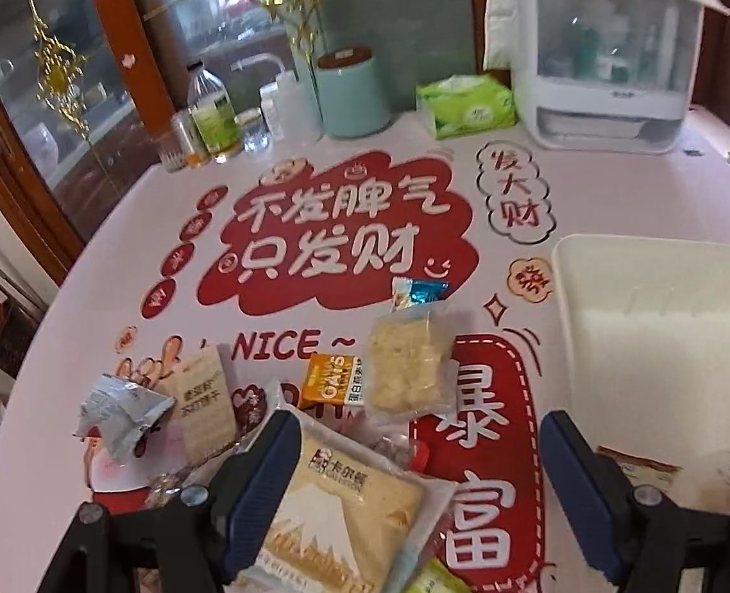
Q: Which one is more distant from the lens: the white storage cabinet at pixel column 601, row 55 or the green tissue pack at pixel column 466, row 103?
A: green tissue pack
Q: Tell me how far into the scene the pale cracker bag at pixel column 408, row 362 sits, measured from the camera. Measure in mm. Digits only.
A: 253
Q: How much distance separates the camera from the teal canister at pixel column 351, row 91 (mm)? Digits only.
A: 516
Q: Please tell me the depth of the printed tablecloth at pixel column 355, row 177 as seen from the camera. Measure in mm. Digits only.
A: 501
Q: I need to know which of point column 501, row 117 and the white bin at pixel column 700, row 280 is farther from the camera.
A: point column 501, row 117
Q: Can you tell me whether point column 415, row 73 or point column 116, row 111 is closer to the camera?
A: point column 415, row 73
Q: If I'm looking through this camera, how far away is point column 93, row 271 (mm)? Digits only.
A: 530
